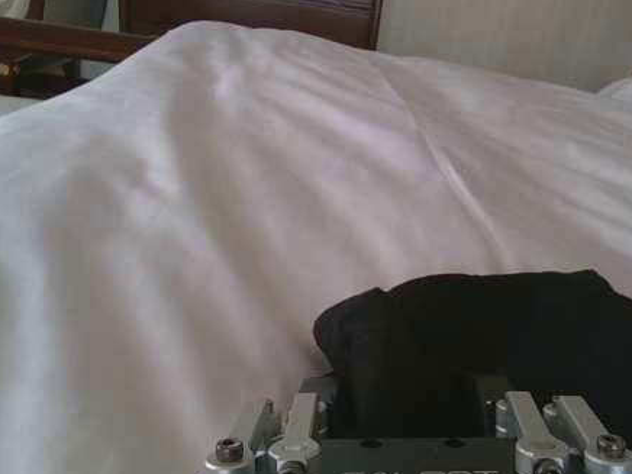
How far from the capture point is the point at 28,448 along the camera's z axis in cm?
16.7

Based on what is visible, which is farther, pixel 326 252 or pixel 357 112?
pixel 357 112

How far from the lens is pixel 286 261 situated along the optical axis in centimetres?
29.1

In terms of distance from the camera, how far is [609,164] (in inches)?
21.63

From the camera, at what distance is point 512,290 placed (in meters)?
0.248

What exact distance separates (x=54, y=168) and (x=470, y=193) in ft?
0.868

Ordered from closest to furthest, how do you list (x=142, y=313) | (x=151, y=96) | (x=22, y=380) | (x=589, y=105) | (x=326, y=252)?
(x=22, y=380), (x=142, y=313), (x=326, y=252), (x=151, y=96), (x=589, y=105)

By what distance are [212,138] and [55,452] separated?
333mm

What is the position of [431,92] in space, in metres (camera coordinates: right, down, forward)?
(0.170, -0.213, 0.835)

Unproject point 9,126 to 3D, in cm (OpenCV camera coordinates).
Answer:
(-24.1, -8.7, 47.8)

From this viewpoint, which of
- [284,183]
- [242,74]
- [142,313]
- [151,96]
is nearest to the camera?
[142,313]

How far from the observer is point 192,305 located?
9.60 inches

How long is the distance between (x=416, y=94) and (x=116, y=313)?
1.982ft

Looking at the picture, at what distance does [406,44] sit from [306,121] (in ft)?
9.220

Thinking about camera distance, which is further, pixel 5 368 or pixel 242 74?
pixel 242 74

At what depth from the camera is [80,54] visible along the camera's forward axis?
1258 mm

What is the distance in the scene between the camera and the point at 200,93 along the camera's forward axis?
2.091ft

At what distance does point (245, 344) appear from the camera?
225 mm

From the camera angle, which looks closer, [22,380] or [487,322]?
[22,380]

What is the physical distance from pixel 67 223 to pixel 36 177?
0.223ft

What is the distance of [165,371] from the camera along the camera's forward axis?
20.5cm

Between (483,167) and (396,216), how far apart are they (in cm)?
15.9

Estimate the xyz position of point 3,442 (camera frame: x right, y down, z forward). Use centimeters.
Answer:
(-8.8, 5.8, 16.7)
